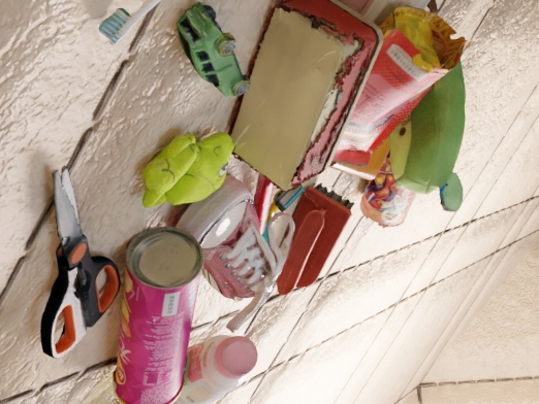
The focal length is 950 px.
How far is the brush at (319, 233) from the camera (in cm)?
114.8
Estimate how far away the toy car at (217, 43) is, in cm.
73.1
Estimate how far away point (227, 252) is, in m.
0.915
